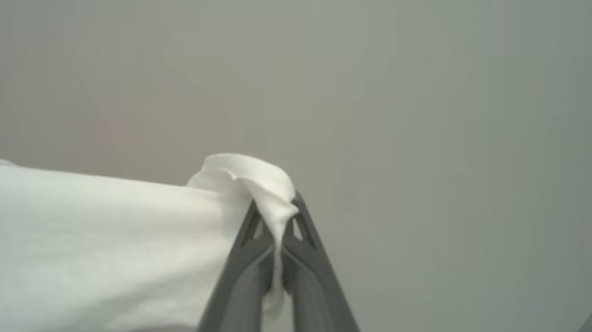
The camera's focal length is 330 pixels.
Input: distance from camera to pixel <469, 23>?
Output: 11.2 inches
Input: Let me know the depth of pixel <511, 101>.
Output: 12.1 inches
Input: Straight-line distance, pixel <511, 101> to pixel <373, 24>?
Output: 5.6 inches
